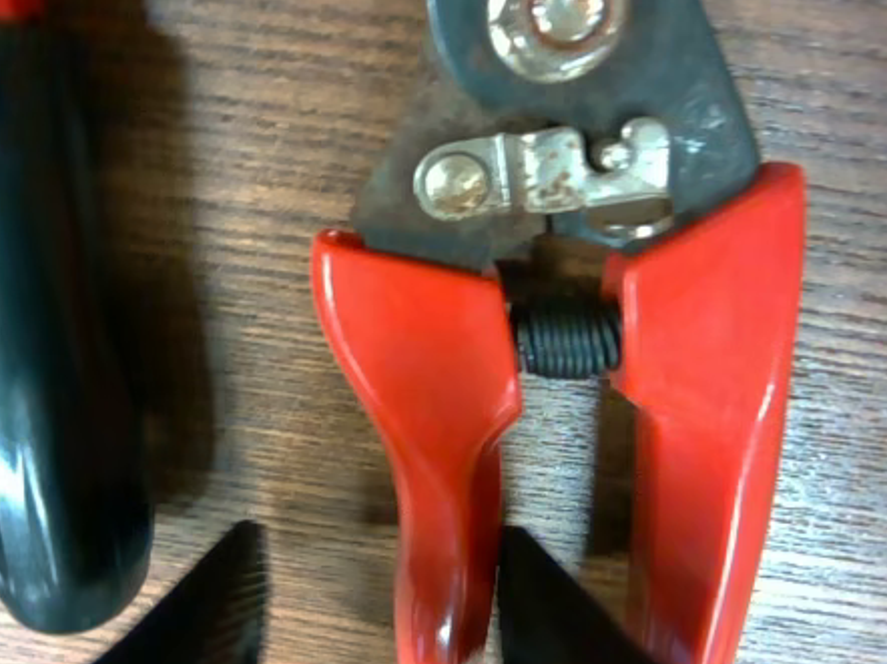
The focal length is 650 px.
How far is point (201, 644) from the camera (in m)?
0.062
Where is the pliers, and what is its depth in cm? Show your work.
Position in the image: (574, 137)
Opposite edges: (319, 314), (797, 317)
Apparent span = √((797 − 319)² + (317 − 314)²) = 478 px
Actual span ≈ 5.0 cm
Depth = focal length × actual span / apparent span = 650 × 5.0 / 478 = 6.8 cm
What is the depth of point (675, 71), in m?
0.062
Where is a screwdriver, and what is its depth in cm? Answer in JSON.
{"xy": [57, 516], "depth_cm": 7.3}
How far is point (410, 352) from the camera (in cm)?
7.1
